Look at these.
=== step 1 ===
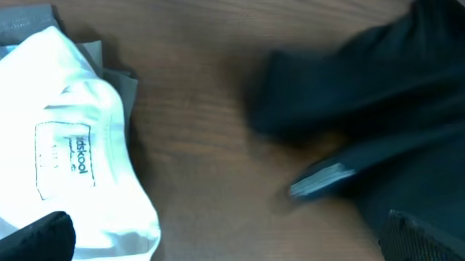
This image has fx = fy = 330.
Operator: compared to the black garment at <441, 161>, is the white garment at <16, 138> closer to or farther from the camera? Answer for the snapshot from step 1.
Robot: closer
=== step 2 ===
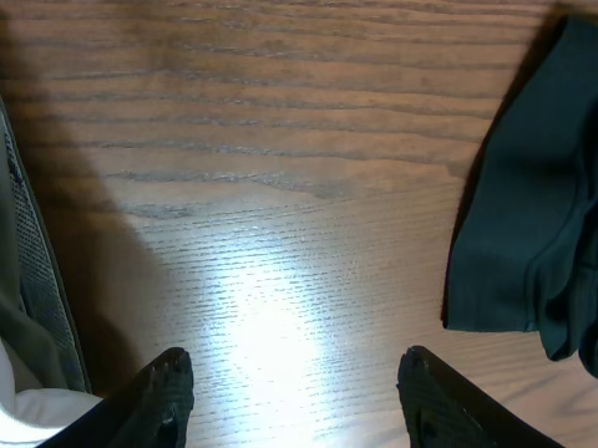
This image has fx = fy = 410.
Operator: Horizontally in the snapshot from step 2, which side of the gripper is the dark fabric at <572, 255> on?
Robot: right
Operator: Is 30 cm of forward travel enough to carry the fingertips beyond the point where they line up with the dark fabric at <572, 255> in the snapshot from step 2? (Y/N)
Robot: Y
